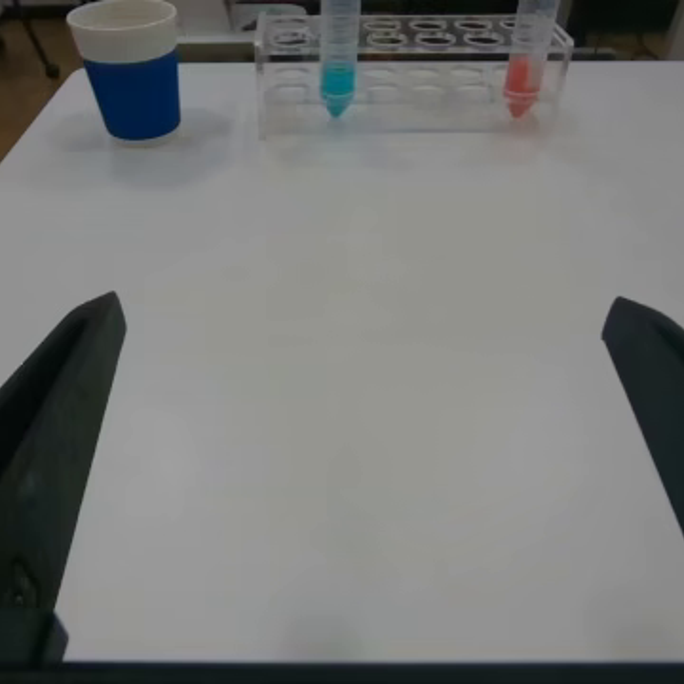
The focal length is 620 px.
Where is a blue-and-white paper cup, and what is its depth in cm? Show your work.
Pixel: (133, 95)
Edges: (87, 73), (177, 70)
Size in pixels = √((177 − 87)² + (73 − 70)²) = 90 px
True size ≈ 6.3 cm
Distance = focal length × true size ÷ size in pixels = 620 × 6.3 ÷ 90 = 43.4 cm
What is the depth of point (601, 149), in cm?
48.2
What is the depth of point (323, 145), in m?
0.483
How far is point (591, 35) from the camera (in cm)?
287.6
